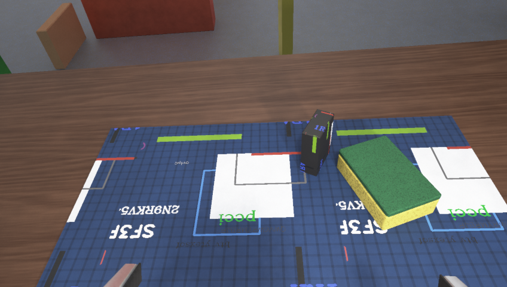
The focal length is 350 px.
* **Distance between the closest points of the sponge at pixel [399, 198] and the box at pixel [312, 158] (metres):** 0.015
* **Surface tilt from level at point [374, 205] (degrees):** 89
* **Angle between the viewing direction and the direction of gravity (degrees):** 46
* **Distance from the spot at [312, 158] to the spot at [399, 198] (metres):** 0.090
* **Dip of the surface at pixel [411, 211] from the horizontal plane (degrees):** 88
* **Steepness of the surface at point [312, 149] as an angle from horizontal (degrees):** 90
